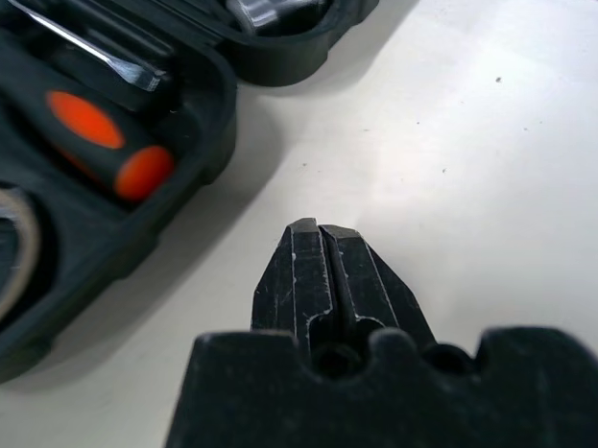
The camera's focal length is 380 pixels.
Q: Checking: how far is the spot at <227, 343> from my camera right now in centimeters?
A: The spot at <227, 343> sits about 6.0 cm away.
Q: the camera and the spot at <206, 72> less than 9 cm apart? Reply YES or NO.
A: NO
Q: From where this photo was taken, how far away is the spot at <267, 390> in centimeters?
A: Close to 5.3 cm.
Q: What distance is the spot at <223, 241> from the camera at in centimeters?
A: I'd estimate 12.8 cm.
